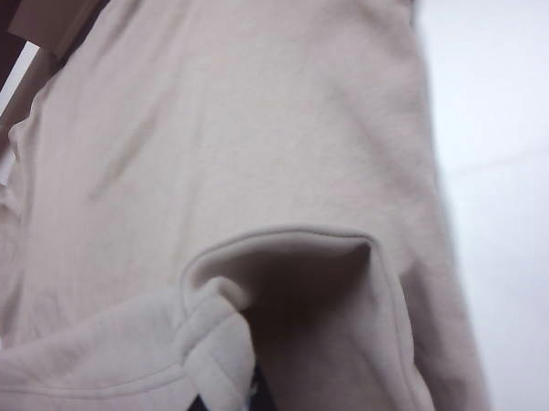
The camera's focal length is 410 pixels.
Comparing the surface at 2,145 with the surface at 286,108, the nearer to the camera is the surface at 286,108.
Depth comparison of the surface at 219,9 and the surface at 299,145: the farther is the surface at 219,9.
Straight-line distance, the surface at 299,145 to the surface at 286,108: 24 millimetres.
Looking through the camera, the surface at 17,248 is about 521 millimetres away.
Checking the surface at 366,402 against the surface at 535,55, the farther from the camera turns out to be the surface at 366,402.
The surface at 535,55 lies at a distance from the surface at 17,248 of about 570 millimetres.
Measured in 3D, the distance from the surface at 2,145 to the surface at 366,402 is 770 millimetres.
